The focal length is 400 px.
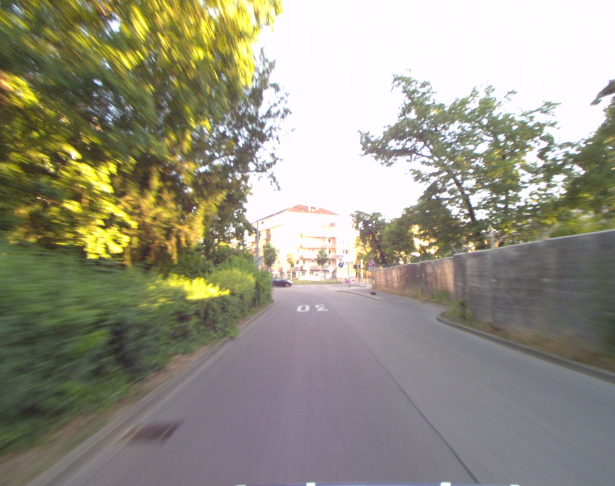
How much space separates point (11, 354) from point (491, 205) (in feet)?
75.6

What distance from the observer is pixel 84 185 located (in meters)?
8.16

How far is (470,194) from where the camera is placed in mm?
20818

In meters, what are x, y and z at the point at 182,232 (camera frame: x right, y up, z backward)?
(-3.13, 0.20, -10.12)

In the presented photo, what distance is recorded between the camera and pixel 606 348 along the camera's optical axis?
20.1 ft

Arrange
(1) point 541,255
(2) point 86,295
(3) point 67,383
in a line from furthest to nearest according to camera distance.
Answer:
1. (1) point 541,255
2. (2) point 86,295
3. (3) point 67,383

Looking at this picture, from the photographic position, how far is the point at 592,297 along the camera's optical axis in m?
6.74

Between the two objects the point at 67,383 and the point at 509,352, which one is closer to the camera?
the point at 67,383

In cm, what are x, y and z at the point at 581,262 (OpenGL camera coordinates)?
(488, -38, -704)

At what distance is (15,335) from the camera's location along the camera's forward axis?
266cm

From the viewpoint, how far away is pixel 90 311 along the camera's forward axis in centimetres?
470

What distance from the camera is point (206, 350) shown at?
27.3ft

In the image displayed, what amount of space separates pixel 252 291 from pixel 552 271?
12.1 metres

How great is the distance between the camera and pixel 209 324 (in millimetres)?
9326

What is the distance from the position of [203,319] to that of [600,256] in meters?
7.95

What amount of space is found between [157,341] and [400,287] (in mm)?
25848

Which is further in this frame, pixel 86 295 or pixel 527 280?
pixel 527 280

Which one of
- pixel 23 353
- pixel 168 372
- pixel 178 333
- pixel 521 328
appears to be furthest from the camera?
pixel 521 328

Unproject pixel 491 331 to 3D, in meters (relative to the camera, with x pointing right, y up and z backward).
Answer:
(4.79, -2.32, -10.12)

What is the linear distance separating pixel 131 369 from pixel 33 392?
1670 mm

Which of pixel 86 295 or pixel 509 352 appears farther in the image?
pixel 509 352

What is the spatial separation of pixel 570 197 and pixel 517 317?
9935mm

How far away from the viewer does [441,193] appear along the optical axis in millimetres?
19241
